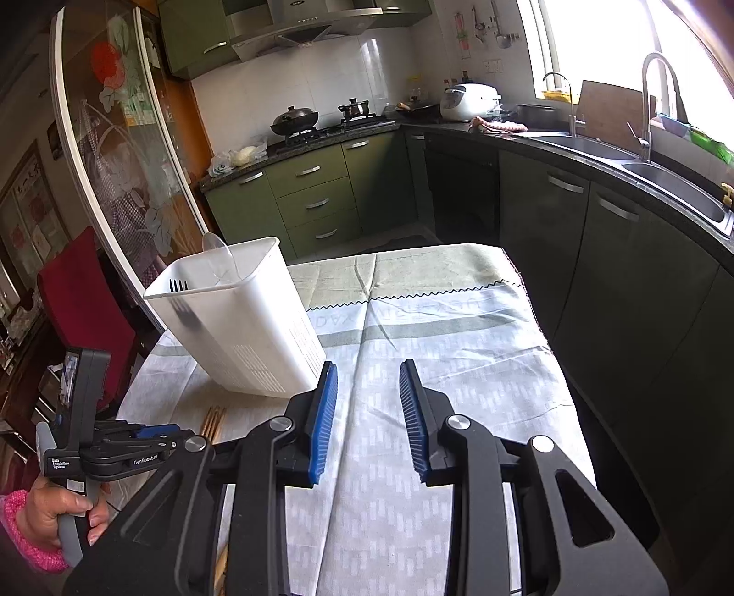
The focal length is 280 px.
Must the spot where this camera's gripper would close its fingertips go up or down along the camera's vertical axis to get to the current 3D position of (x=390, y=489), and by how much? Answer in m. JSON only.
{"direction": "down", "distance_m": 0.115}

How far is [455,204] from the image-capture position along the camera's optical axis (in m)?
1.282

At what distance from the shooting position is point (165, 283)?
0.773 feet

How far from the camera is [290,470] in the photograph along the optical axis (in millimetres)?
64

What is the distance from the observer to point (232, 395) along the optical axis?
0.300 metres

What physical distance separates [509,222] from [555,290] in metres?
0.309

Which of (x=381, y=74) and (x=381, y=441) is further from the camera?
(x=381, y=74)

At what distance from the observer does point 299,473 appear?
2.52 inches

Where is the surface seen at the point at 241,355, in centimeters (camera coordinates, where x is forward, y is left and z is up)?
(23.2, 10.9, -4.7)

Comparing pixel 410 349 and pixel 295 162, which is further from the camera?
pixel 295 162

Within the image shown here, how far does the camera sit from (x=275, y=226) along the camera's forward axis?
5.512 feet

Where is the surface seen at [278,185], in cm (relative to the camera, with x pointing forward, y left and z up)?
(152.2, 51.0, 69.4)

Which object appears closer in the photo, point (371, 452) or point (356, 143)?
point (371, 452)

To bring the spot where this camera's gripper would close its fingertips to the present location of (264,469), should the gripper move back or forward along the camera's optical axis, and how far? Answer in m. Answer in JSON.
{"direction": "back", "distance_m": 0.070}

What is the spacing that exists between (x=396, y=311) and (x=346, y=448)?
17.9 cm

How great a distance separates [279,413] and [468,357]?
20.4 cm

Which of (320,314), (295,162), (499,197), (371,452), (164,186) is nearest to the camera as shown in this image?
(371,452)

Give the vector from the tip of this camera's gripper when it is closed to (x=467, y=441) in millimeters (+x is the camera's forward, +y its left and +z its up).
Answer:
(-61, -28, -2)

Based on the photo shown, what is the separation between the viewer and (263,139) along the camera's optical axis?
1.755 meters

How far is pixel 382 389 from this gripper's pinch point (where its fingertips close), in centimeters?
15.0

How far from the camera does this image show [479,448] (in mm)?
66

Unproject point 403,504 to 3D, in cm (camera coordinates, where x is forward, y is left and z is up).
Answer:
(18.0, -3.0, -16.0)

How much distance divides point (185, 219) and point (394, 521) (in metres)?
1.503

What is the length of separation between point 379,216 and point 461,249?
1484 millimetres

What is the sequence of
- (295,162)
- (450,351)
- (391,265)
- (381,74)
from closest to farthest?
(450,351)
(391,265)
(295,162)
(381,74)

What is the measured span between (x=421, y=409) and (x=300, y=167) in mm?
1677

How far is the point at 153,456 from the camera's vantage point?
15.8 cm
